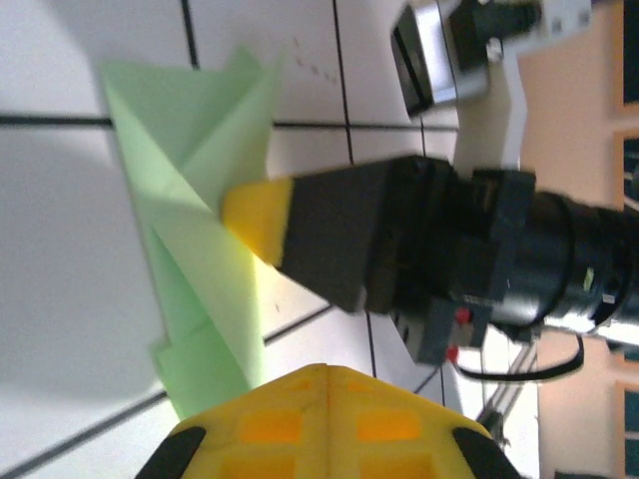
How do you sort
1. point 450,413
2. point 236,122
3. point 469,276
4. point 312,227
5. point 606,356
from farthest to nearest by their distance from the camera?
point 606,356 → point 236,122 → point 312,227 → point 469,276 → point 450,413

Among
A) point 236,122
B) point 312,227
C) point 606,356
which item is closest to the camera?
point 312,227

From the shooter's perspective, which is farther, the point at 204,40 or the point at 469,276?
the point at 204,40

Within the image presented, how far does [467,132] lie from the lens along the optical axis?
161 millimetres

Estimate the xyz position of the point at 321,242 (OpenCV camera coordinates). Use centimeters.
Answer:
(0.2, 0.0, 14.2)

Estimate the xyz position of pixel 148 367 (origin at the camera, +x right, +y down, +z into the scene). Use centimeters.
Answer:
(-6.2, 4.6, 14.3)

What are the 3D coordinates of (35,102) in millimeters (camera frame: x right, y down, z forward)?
(-84, -41, 116)

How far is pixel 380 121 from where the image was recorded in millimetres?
262

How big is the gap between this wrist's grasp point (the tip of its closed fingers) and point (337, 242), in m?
0.059

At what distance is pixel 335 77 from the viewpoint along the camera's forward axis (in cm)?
22.5

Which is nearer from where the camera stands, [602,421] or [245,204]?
[245,204]

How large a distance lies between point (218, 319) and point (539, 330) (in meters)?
0.132

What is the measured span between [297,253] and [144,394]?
7.6 cm

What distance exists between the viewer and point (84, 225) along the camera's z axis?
0.127m

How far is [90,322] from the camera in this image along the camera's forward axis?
0.129 meters

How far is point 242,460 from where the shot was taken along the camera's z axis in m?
0.059

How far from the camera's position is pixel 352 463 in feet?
0.183

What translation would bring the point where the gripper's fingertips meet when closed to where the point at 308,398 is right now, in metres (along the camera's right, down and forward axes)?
(-0.003, -0.005, -0.019)

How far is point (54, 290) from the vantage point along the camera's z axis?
0.121 metres

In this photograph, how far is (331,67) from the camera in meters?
0.222

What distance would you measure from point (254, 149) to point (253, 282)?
61 millimetres

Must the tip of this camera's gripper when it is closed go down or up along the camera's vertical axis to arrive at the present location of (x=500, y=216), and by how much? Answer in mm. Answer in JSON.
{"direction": "up", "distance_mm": 42}

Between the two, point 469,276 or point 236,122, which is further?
point 236,122

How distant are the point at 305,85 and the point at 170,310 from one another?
13.1cm

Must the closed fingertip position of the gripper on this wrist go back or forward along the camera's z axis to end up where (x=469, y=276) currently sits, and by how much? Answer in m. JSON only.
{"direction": "forward", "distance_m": 0.026}

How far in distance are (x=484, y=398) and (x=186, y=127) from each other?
0.427m

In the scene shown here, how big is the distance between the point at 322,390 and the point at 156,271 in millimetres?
93
